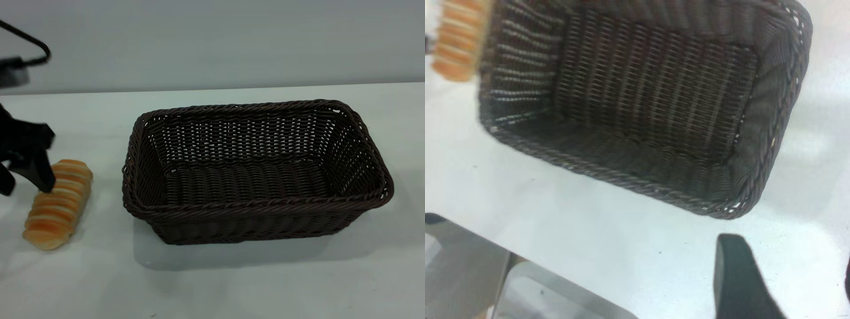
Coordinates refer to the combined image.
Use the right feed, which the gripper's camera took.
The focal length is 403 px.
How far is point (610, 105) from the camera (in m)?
0.467
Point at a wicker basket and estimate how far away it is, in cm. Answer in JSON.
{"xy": [644, 107], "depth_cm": 45.5}
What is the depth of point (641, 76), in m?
0.450
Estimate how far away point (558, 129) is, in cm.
44.7
